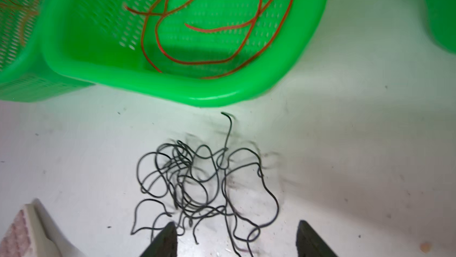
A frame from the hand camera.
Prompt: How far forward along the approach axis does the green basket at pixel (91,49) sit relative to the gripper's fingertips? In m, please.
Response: Still 0.165 m.

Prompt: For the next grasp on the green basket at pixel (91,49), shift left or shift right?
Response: Left for the green basket at pixel (91,49).

